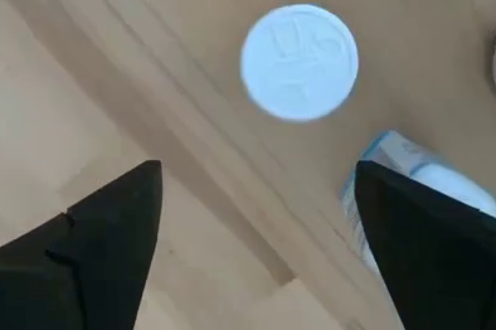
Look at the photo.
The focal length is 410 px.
Right or left: which way to slide the gripper toward the round white cap @ (300, 59)? Tell me briefly.
Looks like right.
Robot, how far forward along the gripper's pointing direction is the round white cap @ (300, 59) from your fingertips? Tell me briefly.
3 cm or so.
